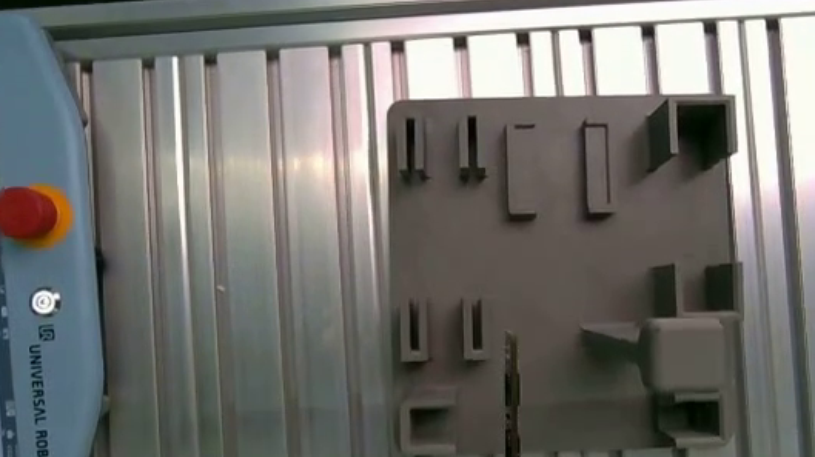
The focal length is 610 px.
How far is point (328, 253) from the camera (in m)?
0.378
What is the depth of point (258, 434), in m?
0.375
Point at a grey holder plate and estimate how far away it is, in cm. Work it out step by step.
Pixel: (563, 220)
Edges: (560, 99), (570, 449)
Size in pixels = √((570 - 560)² + (449 - 99)²) = 350 px
Physical size ≈ 21.4 cm
Distance = focal length · physical size / size in pixels = 610 · 21.4 / 350 = 37.3 cm
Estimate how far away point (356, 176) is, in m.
0.379
